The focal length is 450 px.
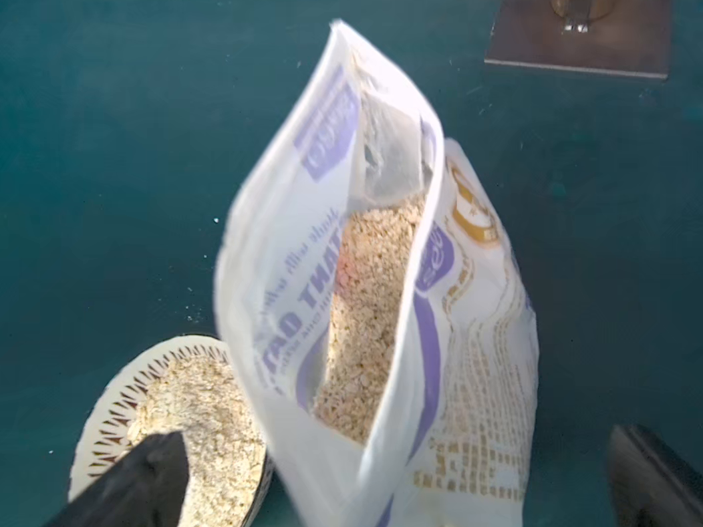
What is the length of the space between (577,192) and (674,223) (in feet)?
0.21

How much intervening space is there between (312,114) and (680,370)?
0.845 feet

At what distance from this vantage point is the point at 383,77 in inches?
5.41

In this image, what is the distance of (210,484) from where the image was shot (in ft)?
0.84

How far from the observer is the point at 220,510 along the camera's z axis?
0.825 ft

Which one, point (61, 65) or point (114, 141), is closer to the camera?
point (114, 141)

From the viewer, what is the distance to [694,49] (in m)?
0.33

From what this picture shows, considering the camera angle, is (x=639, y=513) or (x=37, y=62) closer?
(x=639, y=513)

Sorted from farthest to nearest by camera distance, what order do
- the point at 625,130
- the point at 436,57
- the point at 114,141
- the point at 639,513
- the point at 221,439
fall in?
the point at 114,141, the point at 436,57, the point at 625,130, the point at 221,439, the point at 639,513

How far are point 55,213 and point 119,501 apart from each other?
0.45 metres

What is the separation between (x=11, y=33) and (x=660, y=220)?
796mm

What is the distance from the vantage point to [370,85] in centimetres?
14.3

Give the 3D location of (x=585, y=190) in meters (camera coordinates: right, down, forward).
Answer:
(0.171, -0.051, 0.312)

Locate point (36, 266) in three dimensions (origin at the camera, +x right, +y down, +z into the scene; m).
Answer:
(-0.279, 0.000, 0.424)

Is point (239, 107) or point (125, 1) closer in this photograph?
point (239, 107)

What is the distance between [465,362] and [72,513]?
0.12 meters

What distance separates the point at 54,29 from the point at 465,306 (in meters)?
0.69

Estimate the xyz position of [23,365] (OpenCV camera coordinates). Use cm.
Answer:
(-25.7, 7.2, 38.3)

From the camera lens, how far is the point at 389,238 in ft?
0.62

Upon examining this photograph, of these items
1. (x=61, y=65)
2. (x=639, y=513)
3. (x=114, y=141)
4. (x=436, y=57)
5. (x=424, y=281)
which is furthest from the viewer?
(x=61, y=65)

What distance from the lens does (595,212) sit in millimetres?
304

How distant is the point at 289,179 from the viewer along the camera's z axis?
0.414 ft

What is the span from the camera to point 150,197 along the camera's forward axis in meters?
0.42
